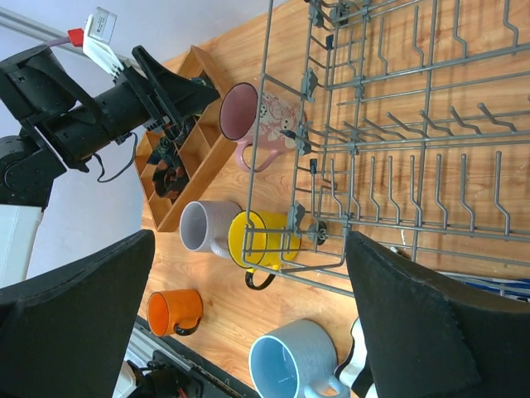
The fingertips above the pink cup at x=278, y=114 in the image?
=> No.
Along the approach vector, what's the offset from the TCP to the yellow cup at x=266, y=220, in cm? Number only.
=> 20.0
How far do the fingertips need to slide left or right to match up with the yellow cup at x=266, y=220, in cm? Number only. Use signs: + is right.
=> 1.2
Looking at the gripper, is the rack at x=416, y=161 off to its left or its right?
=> right
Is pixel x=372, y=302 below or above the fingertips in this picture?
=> Below.
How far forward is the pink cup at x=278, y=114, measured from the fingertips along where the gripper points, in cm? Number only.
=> 32.3
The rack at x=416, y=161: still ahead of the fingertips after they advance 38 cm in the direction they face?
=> No.
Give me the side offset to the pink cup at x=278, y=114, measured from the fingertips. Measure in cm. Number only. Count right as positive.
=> 3.0
